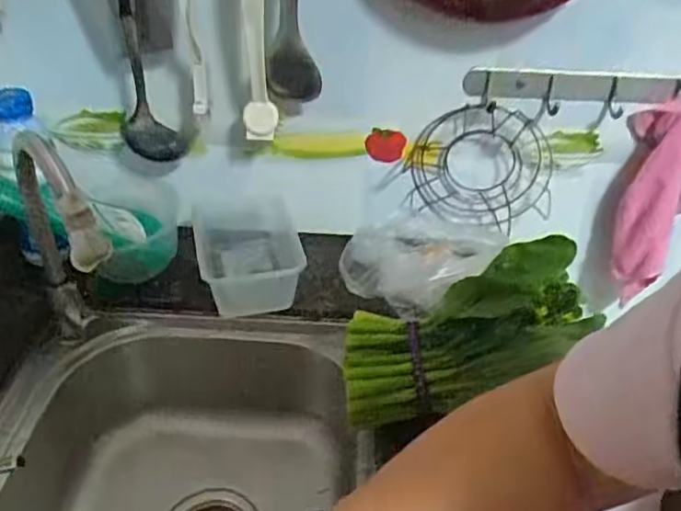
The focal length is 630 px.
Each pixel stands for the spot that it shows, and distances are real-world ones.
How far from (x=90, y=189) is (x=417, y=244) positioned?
1.494 feet

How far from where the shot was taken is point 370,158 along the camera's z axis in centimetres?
87.9

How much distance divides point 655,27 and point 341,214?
1.500ft

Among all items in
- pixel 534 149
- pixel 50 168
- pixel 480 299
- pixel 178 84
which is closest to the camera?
pixel 50 168

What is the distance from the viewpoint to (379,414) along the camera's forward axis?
0.582 metres

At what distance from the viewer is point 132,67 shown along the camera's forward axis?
739 millimetres

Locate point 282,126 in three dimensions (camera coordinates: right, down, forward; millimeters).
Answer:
(-75, -168, 818)

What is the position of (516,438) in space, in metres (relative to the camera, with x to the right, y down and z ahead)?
(0.094, 0.098, 0.336)

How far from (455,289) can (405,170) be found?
0.318m

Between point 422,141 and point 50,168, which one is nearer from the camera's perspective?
point 50,168

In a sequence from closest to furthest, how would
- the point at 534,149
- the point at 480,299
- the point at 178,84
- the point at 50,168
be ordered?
1. the point at 50,168
2. the point at 480,299
3. the point at 178,84
4. the point at 534,149

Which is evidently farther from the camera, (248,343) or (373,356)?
(248,343)

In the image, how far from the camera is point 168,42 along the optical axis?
0.698 m

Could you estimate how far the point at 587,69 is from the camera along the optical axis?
0.782 metres

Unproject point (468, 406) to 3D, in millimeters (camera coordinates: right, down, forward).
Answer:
(71, 84, 349)

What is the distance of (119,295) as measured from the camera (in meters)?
0.744

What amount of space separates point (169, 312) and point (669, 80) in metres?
0.678

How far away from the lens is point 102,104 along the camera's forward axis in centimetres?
83.3

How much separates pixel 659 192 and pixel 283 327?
50.6cm

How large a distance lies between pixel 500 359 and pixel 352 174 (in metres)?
0.414

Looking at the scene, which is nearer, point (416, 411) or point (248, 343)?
point (416, 411)

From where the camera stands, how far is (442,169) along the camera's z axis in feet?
2.872

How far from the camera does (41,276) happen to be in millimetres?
673
